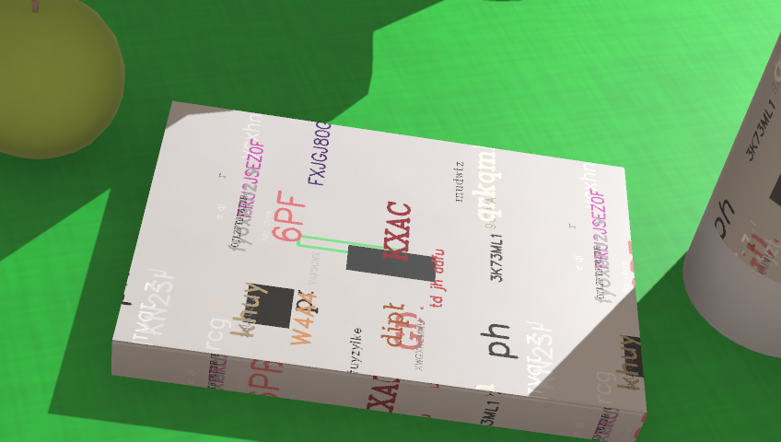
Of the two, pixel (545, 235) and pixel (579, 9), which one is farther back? Pixel (579, 9).
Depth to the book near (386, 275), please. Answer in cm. 56.5 cm.
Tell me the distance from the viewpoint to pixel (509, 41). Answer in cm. 71.6 cm.
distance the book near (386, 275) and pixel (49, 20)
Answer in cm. 16.8 cm.
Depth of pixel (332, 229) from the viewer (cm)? 57.9 cm.
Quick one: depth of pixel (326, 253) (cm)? 56.9 cm.
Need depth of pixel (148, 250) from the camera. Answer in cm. 55.6 cm.
